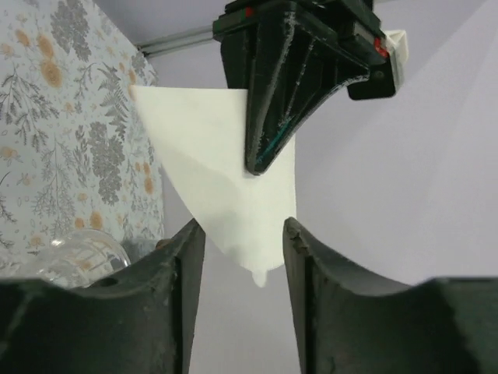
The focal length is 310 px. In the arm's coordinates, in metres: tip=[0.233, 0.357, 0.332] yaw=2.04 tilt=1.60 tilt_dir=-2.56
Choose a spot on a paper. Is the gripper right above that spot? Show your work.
Paper: at (196, 126)
Going straight down, the gripper lands: left of the picture
Error right in the picture ≈ -0.043 m (measured in the arm's xy plane; from this camera angle, the point appears right of the landing spot)
Error up in the picture ≈ 0.026 m
Picture right, in the arm's axes = (cos(yaw), sin(yaw)) = (cos(2.04), sin(2.04)) = (-0.452, 0.892)
Picture up, in the arm's axes = (-sin(yaw), cos(yaw)) = (-0.892, -0.452)
Move = error right × picture right + error up × picture up = -0.043 × (-0.452, 0.892) + 0.026 × (-0.892, -0.452) = (-0.004, -0.050) m
Target = tip + move = (0.233, 0.357) + (-0.004, -0.050) = (0.229, 0.307) m
Distance to move = √((-0.004)² + (-0.050)²) = 0.050 m
Lined up (within 0.02 m)? 0.050 ≥ 0.02, so no
